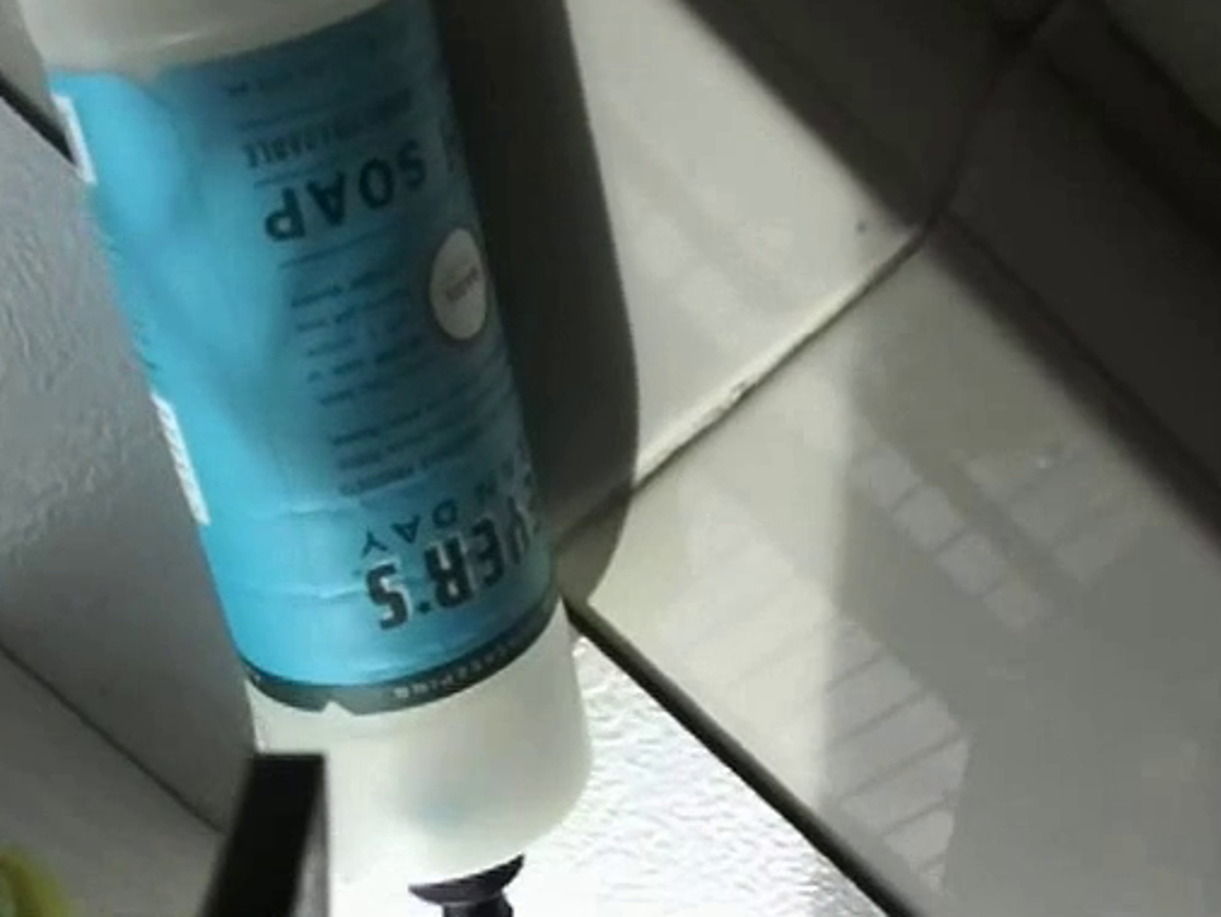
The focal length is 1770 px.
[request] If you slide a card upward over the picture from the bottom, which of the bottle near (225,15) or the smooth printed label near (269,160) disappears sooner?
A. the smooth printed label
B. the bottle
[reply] A
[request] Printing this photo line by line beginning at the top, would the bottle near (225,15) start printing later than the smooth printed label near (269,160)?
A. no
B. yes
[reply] A
